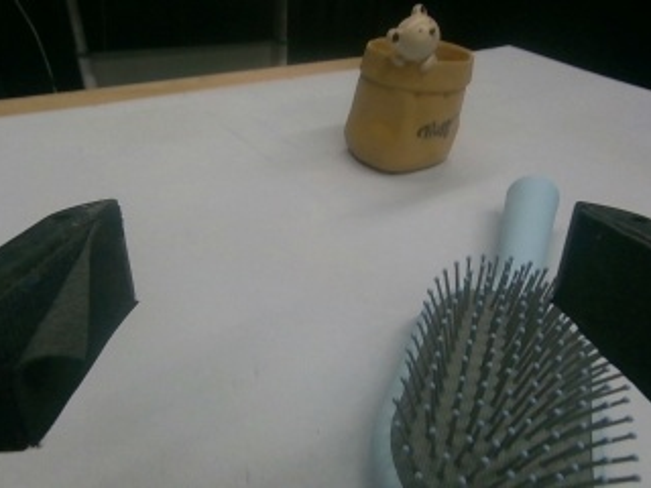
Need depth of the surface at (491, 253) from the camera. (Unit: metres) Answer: 0.35
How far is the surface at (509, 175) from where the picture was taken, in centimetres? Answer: 45
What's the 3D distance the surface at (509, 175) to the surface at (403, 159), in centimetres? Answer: 12
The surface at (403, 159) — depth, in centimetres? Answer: 42
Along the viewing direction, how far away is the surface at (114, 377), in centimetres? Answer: 22
